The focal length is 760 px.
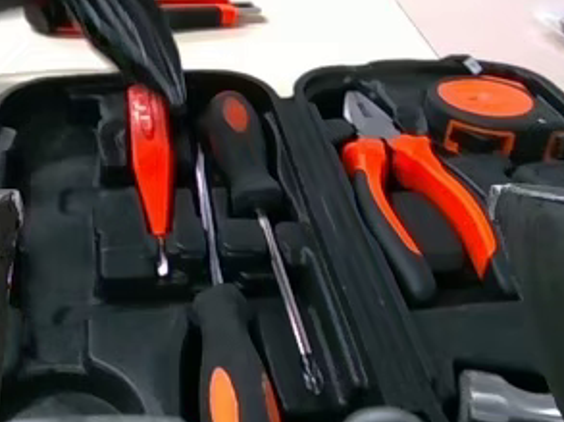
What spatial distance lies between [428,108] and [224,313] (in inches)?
6.57

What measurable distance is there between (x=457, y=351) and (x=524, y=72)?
0.216 m

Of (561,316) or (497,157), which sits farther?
(497,157)

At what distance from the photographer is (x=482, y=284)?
0.988ft

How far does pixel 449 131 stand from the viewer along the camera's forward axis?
372 millimetres

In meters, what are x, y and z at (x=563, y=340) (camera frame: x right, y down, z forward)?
(0.032, 0.015, 0.090)

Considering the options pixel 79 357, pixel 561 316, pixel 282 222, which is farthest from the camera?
pixel 282 222

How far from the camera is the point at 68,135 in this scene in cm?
36.8

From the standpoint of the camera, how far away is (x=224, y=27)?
0.530 metres

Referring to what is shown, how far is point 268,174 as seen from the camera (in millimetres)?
344

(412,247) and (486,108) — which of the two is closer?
(412,247)

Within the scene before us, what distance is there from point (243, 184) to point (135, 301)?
0.074 meters

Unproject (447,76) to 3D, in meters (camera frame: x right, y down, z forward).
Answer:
(0.089, -0.074, 0.422)

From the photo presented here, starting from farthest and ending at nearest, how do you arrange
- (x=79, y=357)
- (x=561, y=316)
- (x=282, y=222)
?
1. (x=282, y=222)
2. (x=79, y=357)
3. (x=561, y=316)

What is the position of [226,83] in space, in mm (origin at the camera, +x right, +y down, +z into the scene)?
(-29, -66, 389)

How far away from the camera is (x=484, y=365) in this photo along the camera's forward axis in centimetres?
26.8

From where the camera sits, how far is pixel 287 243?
30.4 centimetres

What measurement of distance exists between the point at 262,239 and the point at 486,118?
138 mm

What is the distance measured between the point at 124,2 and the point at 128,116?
5.2 cm

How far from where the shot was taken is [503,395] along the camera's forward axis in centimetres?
25.8

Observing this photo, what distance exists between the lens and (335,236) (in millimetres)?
309

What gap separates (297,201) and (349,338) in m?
0.077

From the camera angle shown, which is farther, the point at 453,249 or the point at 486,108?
the point at 486,108
